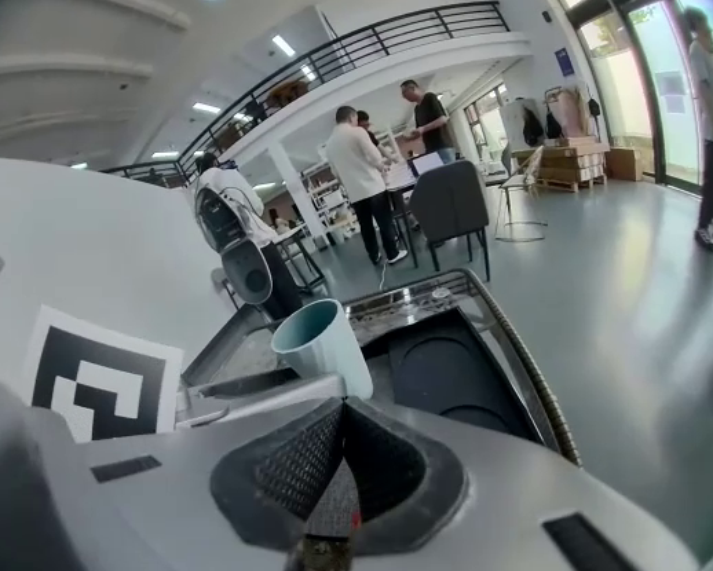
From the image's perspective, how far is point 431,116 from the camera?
5.456ft

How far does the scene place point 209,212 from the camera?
1118mm

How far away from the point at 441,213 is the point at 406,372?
105.1cm

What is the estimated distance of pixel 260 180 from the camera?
416.8 centimetres

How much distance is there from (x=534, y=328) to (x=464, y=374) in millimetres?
1047

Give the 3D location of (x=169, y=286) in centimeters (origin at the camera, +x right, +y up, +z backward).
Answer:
(-208.5, 0.6, -183.0)

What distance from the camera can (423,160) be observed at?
169.5 cm

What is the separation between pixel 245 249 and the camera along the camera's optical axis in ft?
4.11

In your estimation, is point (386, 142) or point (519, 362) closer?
point (519, 362)

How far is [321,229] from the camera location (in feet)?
13.19

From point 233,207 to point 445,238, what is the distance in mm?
1294

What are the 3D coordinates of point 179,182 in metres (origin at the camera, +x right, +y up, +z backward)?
(-3.781, 2.303, -3.377)

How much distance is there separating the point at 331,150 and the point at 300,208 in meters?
2.35

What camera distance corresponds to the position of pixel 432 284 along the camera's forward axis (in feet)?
1.30

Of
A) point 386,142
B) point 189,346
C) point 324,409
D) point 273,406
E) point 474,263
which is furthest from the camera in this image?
point 386,142

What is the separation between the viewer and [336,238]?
394.2 cm

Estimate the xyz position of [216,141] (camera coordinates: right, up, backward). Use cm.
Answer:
(-286.4, 308.4, -333.6)

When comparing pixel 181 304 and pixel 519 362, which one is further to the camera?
pixel 181 304

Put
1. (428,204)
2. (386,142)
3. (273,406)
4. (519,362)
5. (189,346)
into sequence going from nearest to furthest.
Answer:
(273,406), (519,362), (428,204), (189,346), (386,142)

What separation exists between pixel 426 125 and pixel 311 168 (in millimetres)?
2753

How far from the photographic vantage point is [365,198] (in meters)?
1.82

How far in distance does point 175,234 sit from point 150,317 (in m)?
1.12

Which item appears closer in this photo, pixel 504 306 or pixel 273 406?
pixel 273 406
